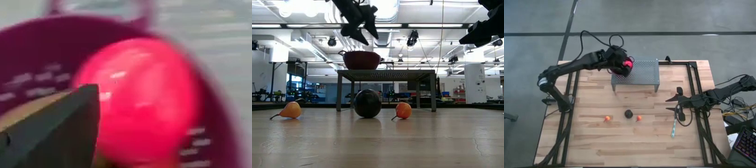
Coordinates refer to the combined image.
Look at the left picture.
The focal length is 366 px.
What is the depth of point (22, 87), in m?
0.18
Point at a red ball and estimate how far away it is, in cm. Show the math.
Position in the image: (136, 102)
Opposite edges: (122, 40), (162, 160)
Apparent span = sqrt((162 - 122)**2 + (160 - 40)**2) = 126 px
Real span ~ 5.4 cm
Depth = focal length * real span / apparent span = 366 * 5.4 / 126 = 15.7 cm
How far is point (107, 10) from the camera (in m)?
0.26
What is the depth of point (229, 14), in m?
0.26
